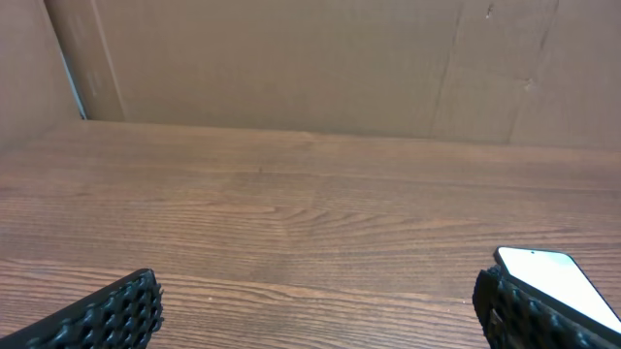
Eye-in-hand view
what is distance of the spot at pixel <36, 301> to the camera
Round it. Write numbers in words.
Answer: Twenty-eight centimetres.
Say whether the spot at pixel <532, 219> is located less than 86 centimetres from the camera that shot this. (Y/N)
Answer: Y.
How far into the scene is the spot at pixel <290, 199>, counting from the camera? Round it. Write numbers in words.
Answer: Forty-two centimetres.
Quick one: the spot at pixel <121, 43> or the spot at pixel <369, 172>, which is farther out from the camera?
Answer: The spot at pixel <121, 43>.
